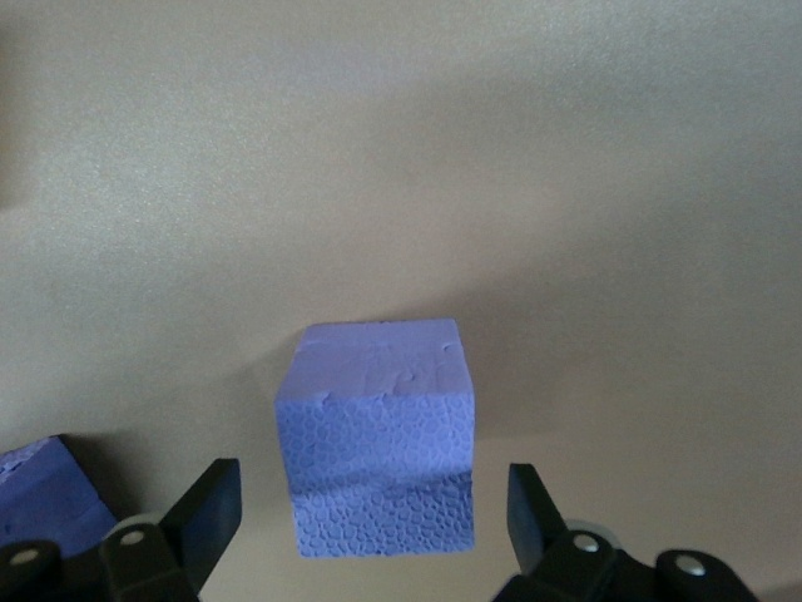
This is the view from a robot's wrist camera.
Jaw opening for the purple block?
5.7cm
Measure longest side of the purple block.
8.2cm
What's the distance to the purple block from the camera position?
14.3cm
